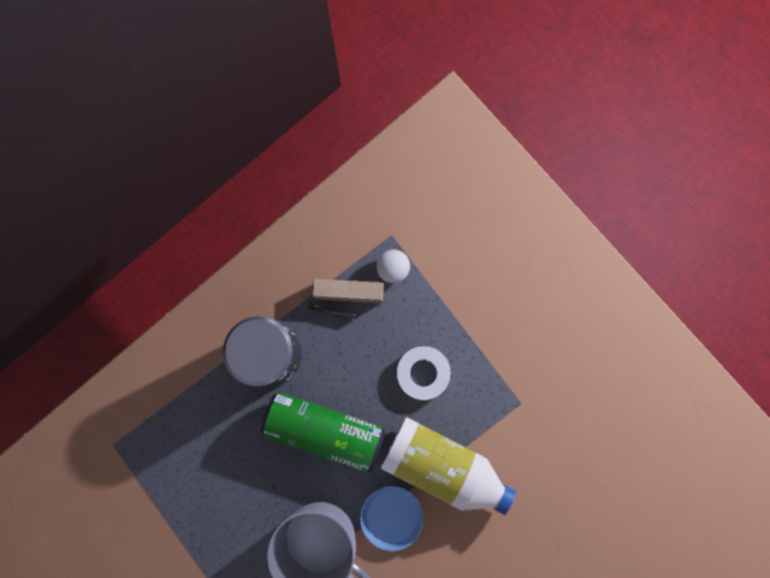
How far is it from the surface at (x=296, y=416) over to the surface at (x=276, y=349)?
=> approximately 4 inches
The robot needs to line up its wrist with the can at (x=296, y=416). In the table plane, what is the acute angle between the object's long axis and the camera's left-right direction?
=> approximately 19°
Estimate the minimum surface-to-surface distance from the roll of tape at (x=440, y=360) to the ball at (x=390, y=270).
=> approximately 3 inches
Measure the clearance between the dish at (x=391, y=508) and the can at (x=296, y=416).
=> approximately 1 inch
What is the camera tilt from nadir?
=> approximately 6°
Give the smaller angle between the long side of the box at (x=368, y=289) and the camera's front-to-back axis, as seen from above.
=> approximately 82°
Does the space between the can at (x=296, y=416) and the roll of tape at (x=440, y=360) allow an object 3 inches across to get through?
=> no
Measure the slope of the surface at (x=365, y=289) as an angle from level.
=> approximately 0°
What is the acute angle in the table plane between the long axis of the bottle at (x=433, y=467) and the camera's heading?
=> approximately 58°
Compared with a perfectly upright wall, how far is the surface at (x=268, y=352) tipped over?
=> approximately 90°
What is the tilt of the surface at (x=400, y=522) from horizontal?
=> approximately 0°
